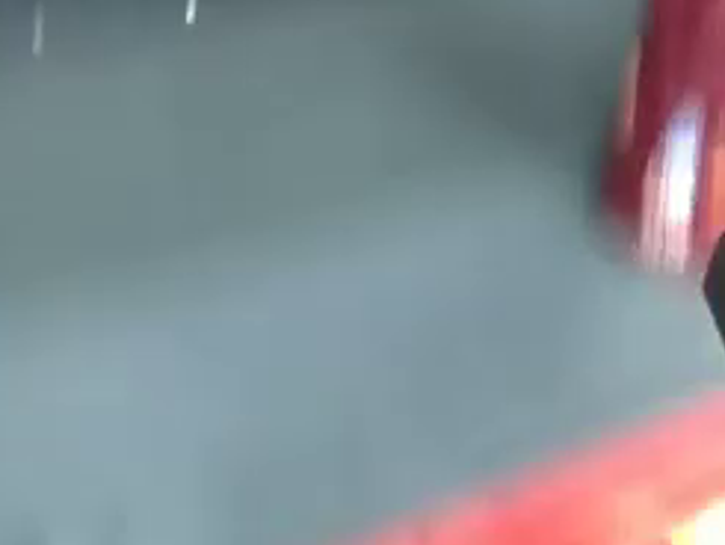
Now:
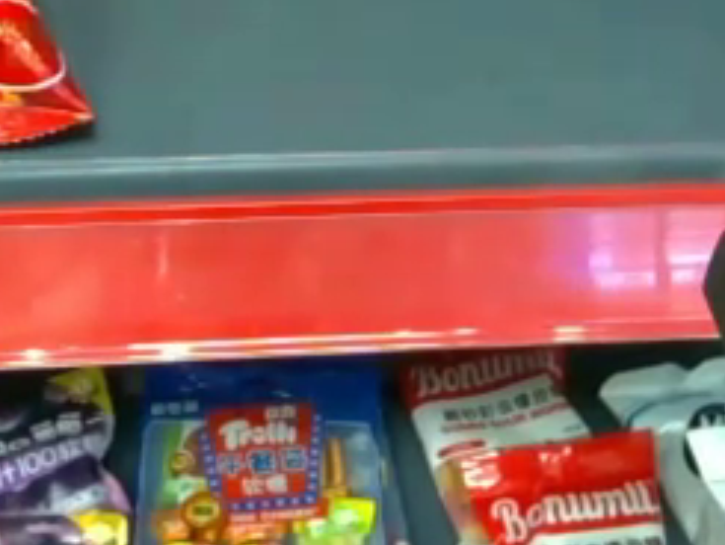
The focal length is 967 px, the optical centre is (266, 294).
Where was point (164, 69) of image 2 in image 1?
out of view
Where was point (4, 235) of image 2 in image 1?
out of view
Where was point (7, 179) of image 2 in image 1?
out of view
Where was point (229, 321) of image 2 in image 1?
out of view
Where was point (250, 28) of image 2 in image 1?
out of view
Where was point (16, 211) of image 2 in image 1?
out of view
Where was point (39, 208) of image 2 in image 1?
out of view
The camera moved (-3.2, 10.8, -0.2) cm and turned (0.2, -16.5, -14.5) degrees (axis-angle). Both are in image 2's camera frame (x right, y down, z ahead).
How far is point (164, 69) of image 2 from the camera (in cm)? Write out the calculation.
Same point in image 1: out of view, so can't triangulate
Depth: about 25.1 cm
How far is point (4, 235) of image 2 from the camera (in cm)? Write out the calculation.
Same point in image 1: out of view, so can't triangulate
Depth: about 21.9 cm
